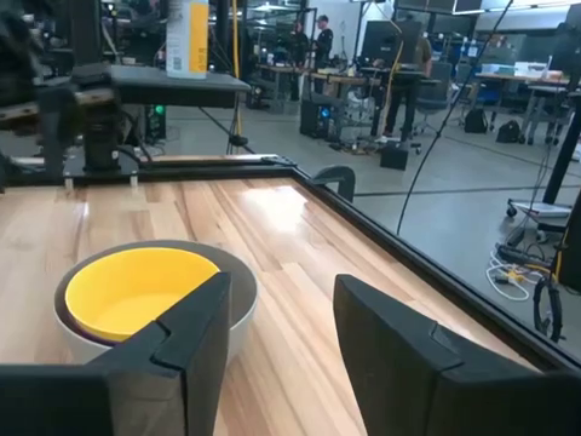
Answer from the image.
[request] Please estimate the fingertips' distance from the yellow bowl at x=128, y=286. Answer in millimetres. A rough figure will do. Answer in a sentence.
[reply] I estimate 282 mm.
